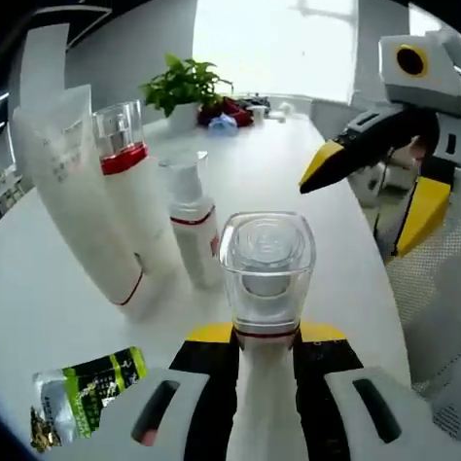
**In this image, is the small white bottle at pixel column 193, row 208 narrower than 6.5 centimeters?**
yep

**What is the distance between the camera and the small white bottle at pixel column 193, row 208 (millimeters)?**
Depth: 126 millimeters.

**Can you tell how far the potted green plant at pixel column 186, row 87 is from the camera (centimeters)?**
Close to 60.3 centimeters.

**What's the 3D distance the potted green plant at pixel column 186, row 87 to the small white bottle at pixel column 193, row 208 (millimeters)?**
My estimate is 764 millimeters.

